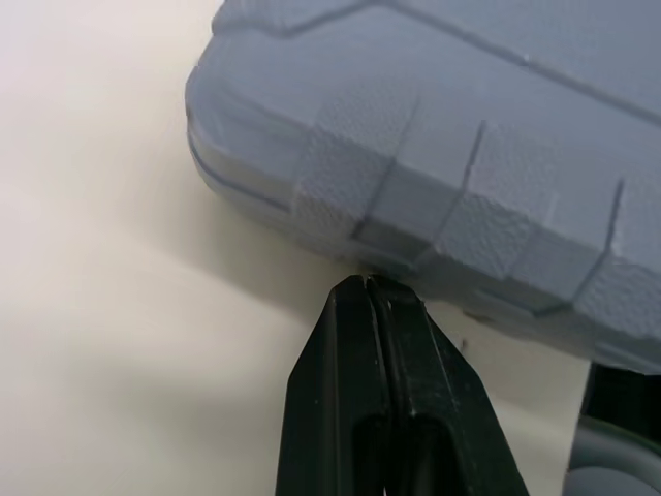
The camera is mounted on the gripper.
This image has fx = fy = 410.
The depth of point (255, 35) is 2.5 in.
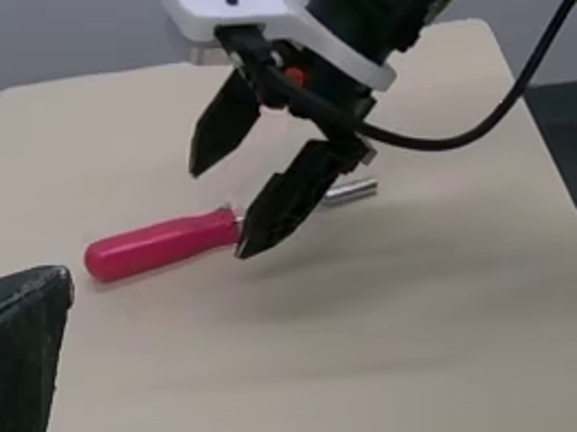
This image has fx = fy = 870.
The depth of point (420, 242) is 18.2 in.
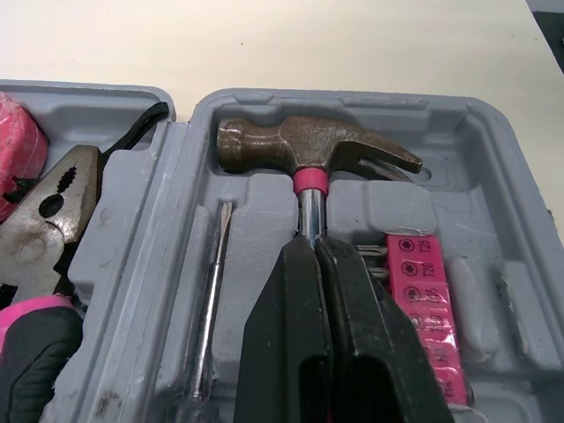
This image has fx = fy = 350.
The depth of the hammer at (300, 145) is 4.9 in.
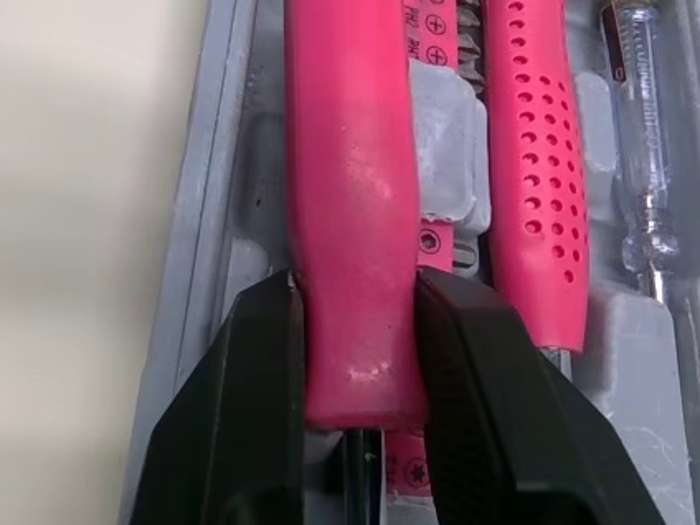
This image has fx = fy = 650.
The depth of the open grey tool case at (218, 111) is 4.1 in.
